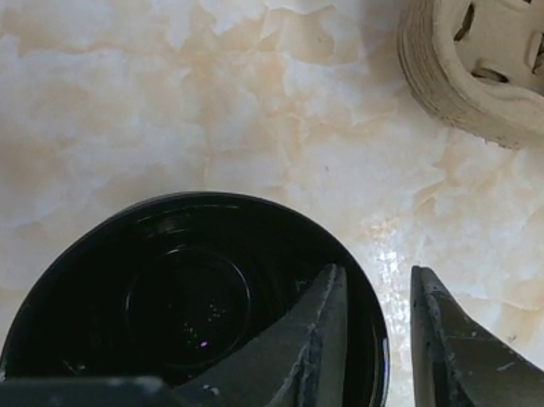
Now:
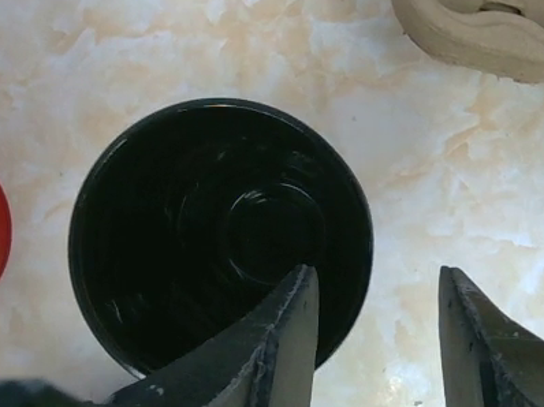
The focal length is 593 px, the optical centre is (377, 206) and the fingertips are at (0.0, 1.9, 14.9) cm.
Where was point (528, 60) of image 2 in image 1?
[541, 135]
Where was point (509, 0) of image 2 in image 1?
[499, 68]
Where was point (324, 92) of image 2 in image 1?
[297, 137]
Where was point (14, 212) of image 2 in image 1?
out of view
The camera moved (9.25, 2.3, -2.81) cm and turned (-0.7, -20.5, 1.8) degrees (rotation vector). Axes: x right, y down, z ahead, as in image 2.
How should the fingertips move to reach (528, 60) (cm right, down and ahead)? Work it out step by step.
In image 1: (541, 135)
Lens distortion: small
With the camera's turn undone = (541, 135) rotated by (0.7, 20.5, -1.8) degrees = (805, 103)
Parallax in x = 805 - 528 = 277 px
Pixels from centre = 805 - 377 = 428 px
Depth = (focal length · move right - pixels from centre · move ahead) / parallax = (593 · 9.25 - 428 · (-2.81)) / 277 = (5485.25 - (-1202.68)) / 277 = 6687.93 / 277 = 24.1 cm
Right of the camera = (x - centre x) · depth / focal length = (528 - 377) · 24.1 / 593 = 6.1 cm
Down from the camera = (y - centre y) · depth / focal length = (60 - 206) · 24.1 / 593 = -5.9 cm
Offset = (right, down, depth) - fingertips = (6.1, -5.9, 24.1) - (0.0, 1.9, 14.9) = (6.1, -7.8, 9.2) cm
Between the fingers? no
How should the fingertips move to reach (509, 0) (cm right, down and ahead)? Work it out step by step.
In image 1: (499, 68)
Lens distortion: small
With the camera's turn undone = (499, 68) rotated by (0.7, 20.5, -1.8) degrees = (745, 30)
Parallax in x = 745 - 509 = 236 px
Pixels from centre = 745 - 377 = 368 px
Depth = (focal length · move right - pixels from centre · move ahead) / parallax = (593 · 9.25 - 368 · (-2.81)) / 236 = (5485.25 - (-1034.08)) / 236 = 6519.33 / 236 = 27.6 cm
Right of the camera = (x - centre x) · depth / focal length = (509 - 377) · 27.6 / 593 = 6.1 cm
Down from the camera = (y - centre y) · depth / focal length = (0 - 206) · 27.6 / 593 = -9.6 cm
Offset = (right, down, depth) - fingertips = (6.1, -9.6, 27.6) - (0.0, 1.9, 14.9) = (6.1, -11.5, 12.7) cm
Between the fingers? no
